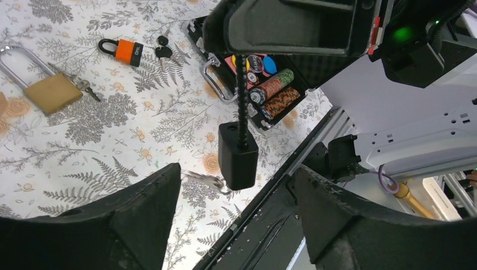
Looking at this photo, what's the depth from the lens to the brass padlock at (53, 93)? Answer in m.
0.353 m
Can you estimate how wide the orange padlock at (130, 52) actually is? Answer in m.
0.041 m
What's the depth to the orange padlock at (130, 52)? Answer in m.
0.440 m
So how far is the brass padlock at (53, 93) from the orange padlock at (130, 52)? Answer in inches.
5.7 in
